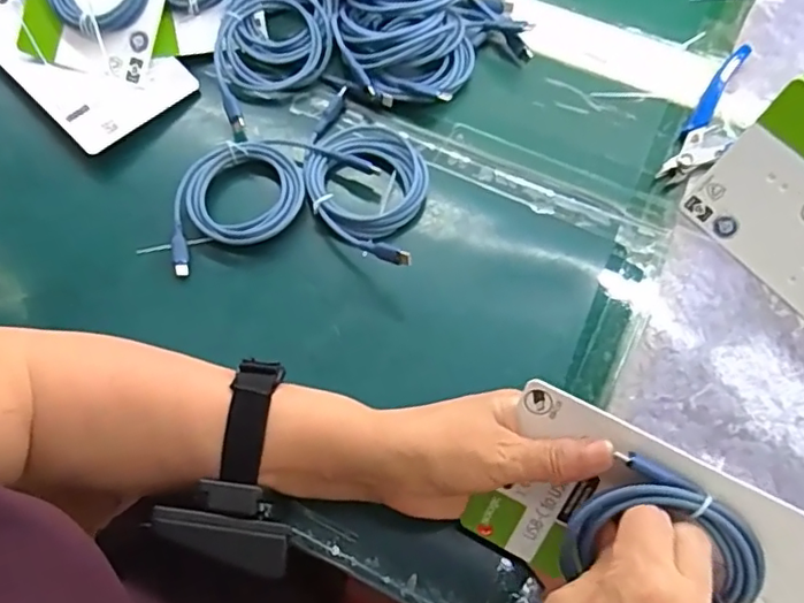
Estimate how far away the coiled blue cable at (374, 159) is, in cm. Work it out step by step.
Endpoints: (343, 90), (406, 264)
True size ≈ 12.7 cm
Apparent size = √((406 - 343)² + (264 - 90)²) = 185 px
Focal length ≈ 650 px
Depth = focal length · true size / apparent size = 650 · 12.7 / 185 = 44.6 cm
